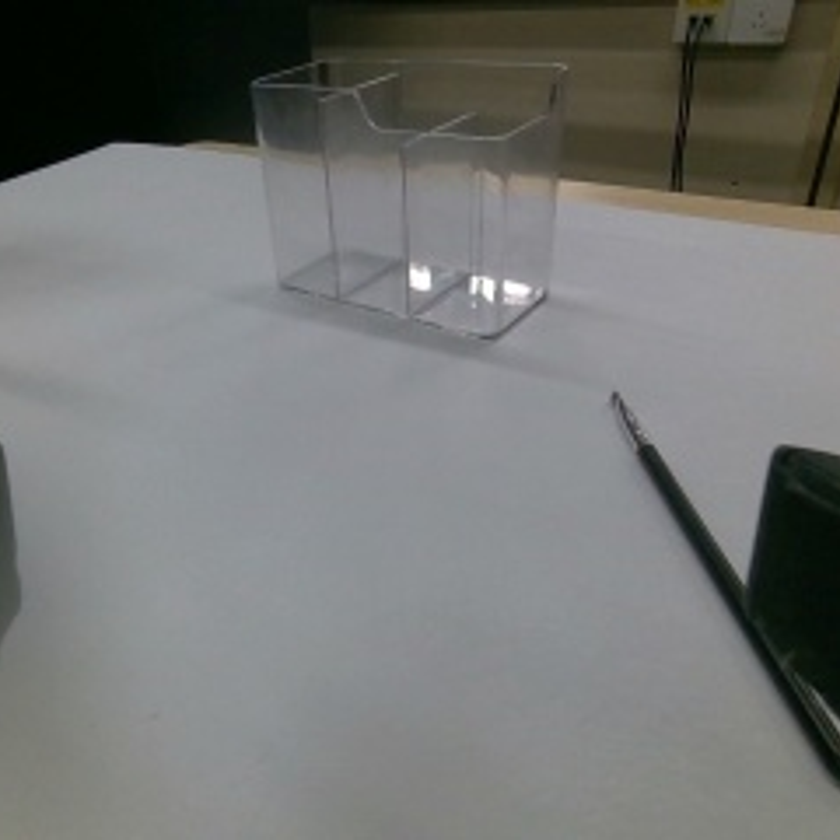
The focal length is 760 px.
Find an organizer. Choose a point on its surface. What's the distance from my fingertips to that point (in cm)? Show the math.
Where the fingertips would meet: at (370, 462), depth ≈ 11.2 cm
Organizer: at (411, 148), depth ≈ 30.1 cm
Ahead = object depth - fingertip depth = 30.1 - 11.2 = 18.9 cm
Right of the fingertips ≈ 3.1 cm
Down from the fingertips ≈ -11.3 cm
Distance = √(ahead² + right² + down²) = √(18.9² + 3.1² + (-11.3)²) = 22.2 cm
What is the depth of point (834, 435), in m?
0.249
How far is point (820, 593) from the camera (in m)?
0.079
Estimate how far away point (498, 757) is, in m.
0.169
